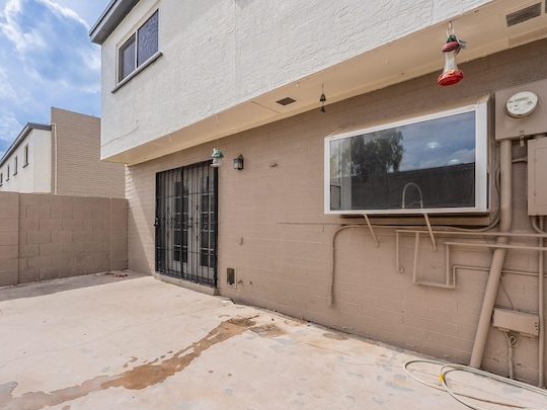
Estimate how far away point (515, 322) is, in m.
2.197
